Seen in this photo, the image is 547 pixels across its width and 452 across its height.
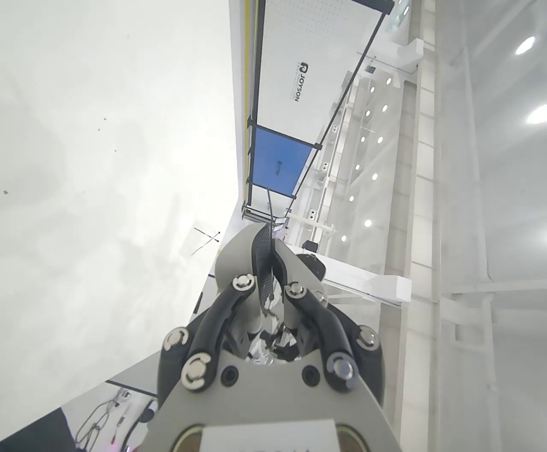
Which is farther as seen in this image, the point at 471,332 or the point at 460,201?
the point at 460,201

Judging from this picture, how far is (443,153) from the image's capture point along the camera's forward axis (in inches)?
122.81

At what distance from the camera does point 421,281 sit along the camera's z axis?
9.264ft

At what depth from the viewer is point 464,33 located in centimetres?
332.6

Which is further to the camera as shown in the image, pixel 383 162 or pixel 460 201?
pixel 383 162

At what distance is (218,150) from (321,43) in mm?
1244

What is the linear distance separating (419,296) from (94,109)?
3704 mm

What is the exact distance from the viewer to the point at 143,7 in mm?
159

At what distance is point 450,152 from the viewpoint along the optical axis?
3.03 meters

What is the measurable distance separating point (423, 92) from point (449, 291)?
339.9cm

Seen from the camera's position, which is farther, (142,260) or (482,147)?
(482,147)

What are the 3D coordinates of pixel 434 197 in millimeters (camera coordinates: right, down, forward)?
(2788, -491, 3137)

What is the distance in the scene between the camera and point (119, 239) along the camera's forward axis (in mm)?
244

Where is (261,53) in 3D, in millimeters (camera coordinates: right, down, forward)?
(-26, -1138, 1250)

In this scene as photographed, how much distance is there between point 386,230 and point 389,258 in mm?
479

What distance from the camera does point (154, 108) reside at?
21.3 centimetres

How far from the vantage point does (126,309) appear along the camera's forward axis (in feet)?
1.06
